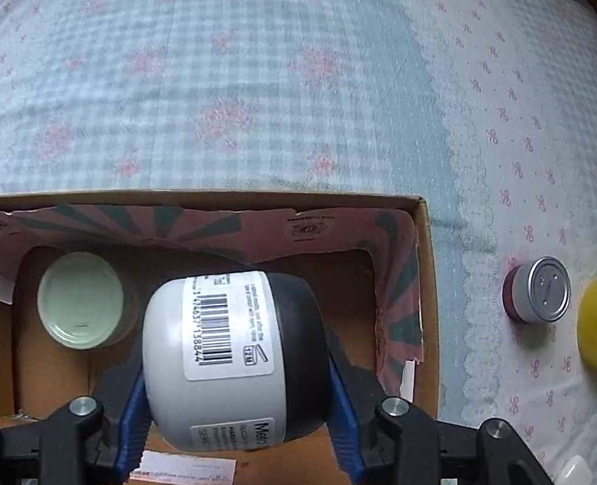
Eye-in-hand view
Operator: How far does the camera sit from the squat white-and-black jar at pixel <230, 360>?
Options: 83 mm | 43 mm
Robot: 83 mm
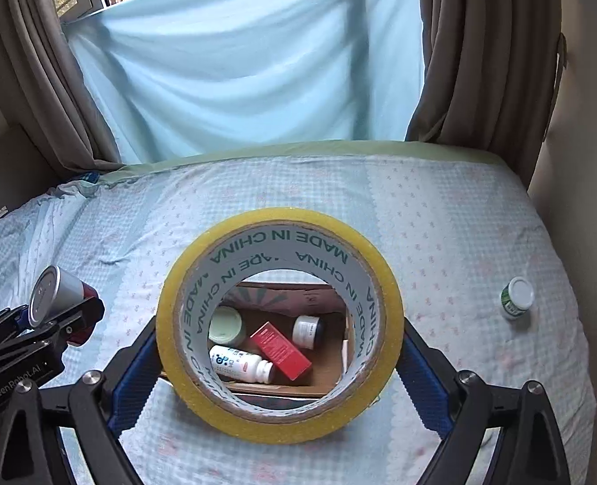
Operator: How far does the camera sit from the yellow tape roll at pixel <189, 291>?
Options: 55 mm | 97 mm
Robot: 97 mm
